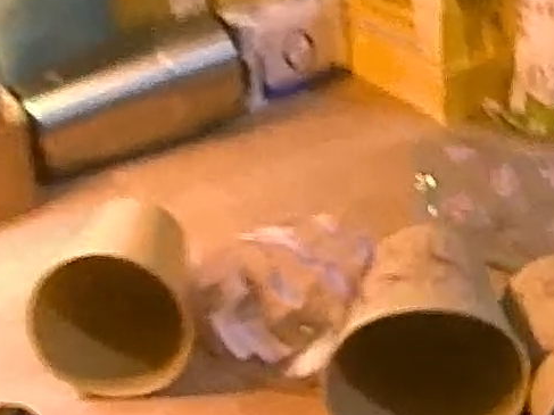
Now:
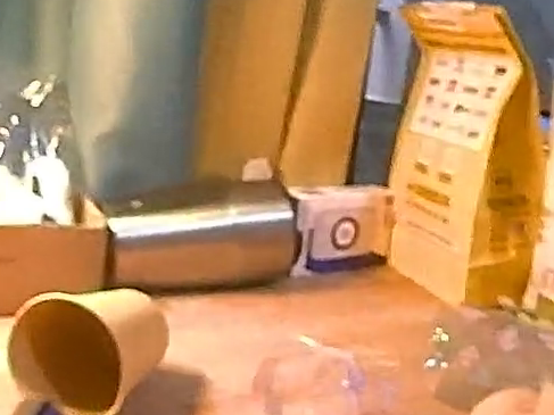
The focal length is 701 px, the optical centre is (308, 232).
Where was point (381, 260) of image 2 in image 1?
[344, 72]
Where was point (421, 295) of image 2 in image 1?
[395, 107]
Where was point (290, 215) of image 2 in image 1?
[232, 49]
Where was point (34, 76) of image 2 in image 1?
out of view
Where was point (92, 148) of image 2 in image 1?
out of view
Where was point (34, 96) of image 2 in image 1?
out of view
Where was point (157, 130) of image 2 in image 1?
out of view
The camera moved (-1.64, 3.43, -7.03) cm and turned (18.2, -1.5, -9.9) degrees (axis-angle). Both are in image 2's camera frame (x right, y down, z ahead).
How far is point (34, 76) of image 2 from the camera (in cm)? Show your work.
In image 1: out of view, so can't triangulate
Estimated depth ~ 51.6 cm
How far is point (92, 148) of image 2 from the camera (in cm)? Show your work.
In image 1: out of view, so can't triangulate
Estimated depth ~ 53.3 cm
